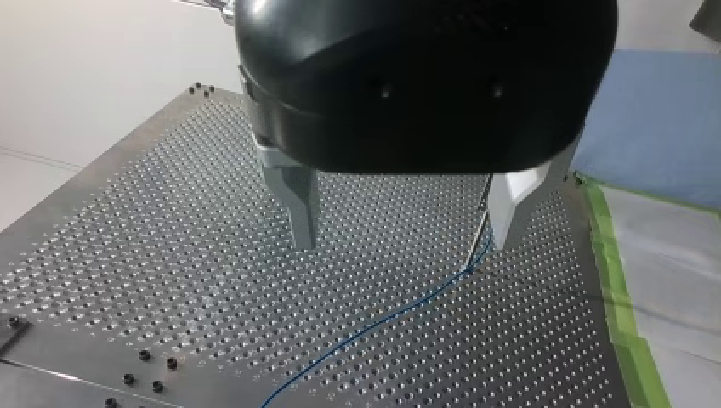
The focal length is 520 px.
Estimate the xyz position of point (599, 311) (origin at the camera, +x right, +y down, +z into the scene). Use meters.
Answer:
(0.321, 0.127, 0.716)

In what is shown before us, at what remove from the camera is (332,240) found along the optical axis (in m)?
0.745

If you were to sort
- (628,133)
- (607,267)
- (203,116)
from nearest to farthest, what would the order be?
(607,267) < (203,116) < (628,133)

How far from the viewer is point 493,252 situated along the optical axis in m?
0.788

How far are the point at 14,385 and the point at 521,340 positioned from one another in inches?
21.64

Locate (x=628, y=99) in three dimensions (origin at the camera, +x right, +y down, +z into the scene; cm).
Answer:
(64.3, -29.7, 127.5)

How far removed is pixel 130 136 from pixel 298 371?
550 mm

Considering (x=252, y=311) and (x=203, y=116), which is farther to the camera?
(x=203, y=116)

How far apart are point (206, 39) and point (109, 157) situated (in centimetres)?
80.5

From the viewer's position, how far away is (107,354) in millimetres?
532

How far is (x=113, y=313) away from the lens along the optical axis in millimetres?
575

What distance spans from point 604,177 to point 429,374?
2.660 ft

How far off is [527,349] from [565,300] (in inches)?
4.98

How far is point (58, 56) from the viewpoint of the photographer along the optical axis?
165.5cm

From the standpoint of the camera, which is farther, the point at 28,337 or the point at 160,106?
the point at 160,106

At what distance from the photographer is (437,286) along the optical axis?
70.4 centimetres

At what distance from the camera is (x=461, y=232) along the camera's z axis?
2.679 feet

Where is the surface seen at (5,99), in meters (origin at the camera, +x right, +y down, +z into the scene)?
(-1.267, -0.425, 1.815)

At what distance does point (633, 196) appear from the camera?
3.362ft

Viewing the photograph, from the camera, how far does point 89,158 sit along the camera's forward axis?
1883mm

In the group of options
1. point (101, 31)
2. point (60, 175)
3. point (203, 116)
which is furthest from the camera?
point (60, 175)

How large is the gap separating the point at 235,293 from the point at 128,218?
20.6 centimetres

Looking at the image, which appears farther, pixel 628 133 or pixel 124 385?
pixel 628 133
